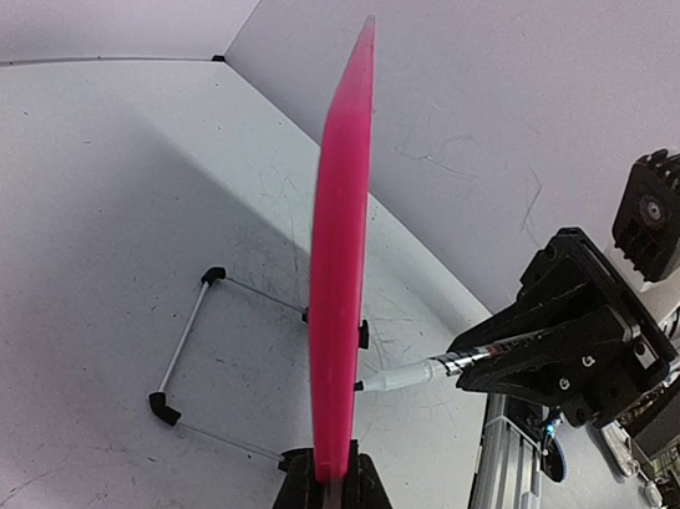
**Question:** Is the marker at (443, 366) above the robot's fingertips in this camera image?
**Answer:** Yes.

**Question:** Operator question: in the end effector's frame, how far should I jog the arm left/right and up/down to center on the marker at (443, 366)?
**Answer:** You'd move 4.4 centimeters right and 2.7 centimeters down.

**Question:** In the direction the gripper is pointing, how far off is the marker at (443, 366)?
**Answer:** Looks like 6.9 centimeters.

